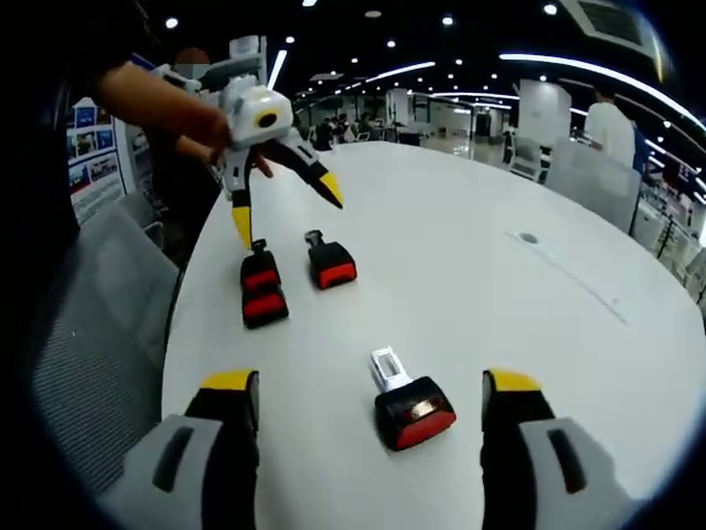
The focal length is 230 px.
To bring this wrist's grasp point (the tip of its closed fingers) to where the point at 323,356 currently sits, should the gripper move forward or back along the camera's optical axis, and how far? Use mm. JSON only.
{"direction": "forward", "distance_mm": 81}

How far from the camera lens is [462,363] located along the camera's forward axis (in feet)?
0.620

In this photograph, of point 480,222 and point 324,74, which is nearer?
point 480,222

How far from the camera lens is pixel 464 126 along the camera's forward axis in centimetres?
464.2

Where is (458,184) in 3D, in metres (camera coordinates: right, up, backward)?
(0.297, 0.261, -0.633)

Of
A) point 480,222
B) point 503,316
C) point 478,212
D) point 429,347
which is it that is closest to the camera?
point 429,347

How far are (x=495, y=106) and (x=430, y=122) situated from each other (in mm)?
1809

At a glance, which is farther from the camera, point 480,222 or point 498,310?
point 480,222

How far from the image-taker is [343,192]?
0.578 m

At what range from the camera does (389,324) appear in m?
0.235

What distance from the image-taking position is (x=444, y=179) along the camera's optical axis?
68.0 centimetres

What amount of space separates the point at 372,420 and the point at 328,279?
0.550 ft

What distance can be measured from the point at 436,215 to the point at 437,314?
267 mm

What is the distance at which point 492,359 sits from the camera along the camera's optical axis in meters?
0.187

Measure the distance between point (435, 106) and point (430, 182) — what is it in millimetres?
5913

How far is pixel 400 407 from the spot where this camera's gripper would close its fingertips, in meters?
0.041

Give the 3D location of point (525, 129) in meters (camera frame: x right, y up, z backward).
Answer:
(3.403, 2.912, -3.232)

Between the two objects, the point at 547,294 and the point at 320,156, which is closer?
the point at 547,294

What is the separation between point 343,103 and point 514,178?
604.9cm

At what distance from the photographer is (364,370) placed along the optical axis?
193 millimetres

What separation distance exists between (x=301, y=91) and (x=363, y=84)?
1.668 metres

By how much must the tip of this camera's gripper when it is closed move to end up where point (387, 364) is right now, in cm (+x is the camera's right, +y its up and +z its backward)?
(1.9, -1.9, -6.3)

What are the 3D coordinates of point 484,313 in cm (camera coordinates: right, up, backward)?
(14.1, -4.8, -23.5)

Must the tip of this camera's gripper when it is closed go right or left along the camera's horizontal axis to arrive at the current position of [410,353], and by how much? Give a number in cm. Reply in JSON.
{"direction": "right", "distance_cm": 4.3}

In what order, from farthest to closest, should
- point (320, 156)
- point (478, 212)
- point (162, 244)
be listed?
point (162, 244)
point (320, 156)
point (478, 212)

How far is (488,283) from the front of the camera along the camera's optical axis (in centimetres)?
27.5

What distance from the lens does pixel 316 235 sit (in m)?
0.380
